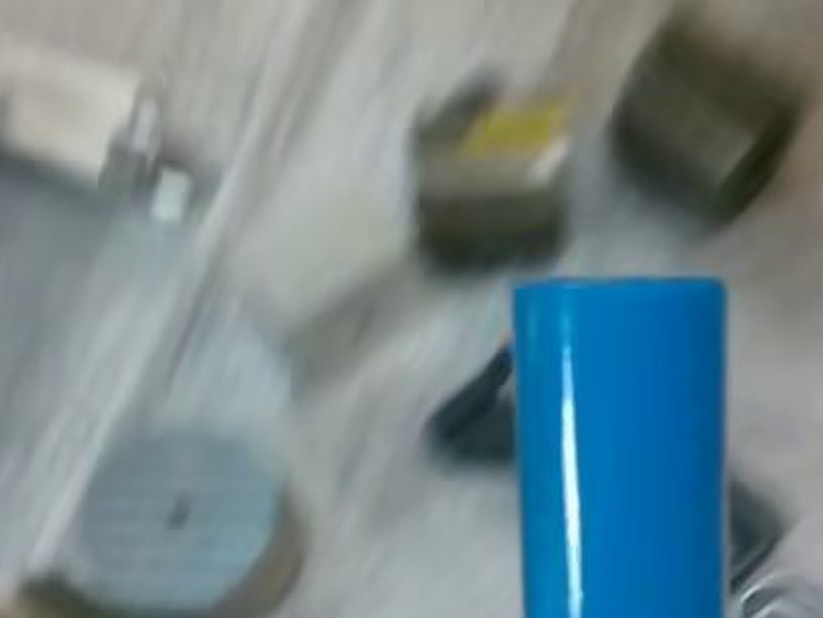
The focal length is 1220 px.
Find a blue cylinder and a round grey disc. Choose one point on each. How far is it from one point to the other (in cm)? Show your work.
Blue cylinder: pixel (621, 358), depth ≈ 7.9 cm
Round grey disc: pixel (189, 528), depth ≈ 29.4 cm
Gap across the image ≈ 9.7 cm
Depth gap = 29.4 - 7.9 = 21.5 cm
Distance = sqrt(gap across the image^2 + depth gap^2) = sqrt(9.7^2 + 21.5^2) = 23.6 cm
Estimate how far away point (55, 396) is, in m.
0.336
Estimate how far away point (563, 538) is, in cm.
8.1
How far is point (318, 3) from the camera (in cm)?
37.2
